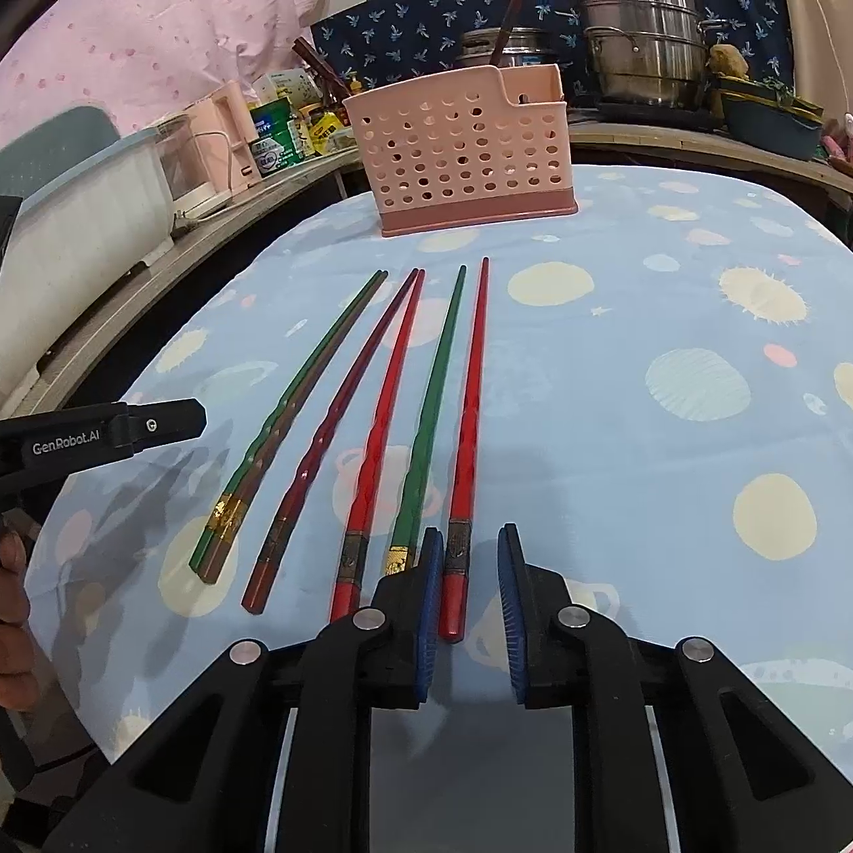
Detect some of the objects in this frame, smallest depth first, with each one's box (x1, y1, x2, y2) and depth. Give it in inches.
1. red chopstick: [438, 257, 489, 643], 4.4 in
2. red chopstick: [329, 270, 425, 621], 4.9 in
3. red chopstick: [241, 269, 419, 615], 5.1 in
4. green chopstick: [384, 265, 467, 575], 5.2 in
5. green chopstick: [189, 270, 388, 571], 10.4 in
6. pink plastic basket: [344, 65, 577, 236], 10.8 in

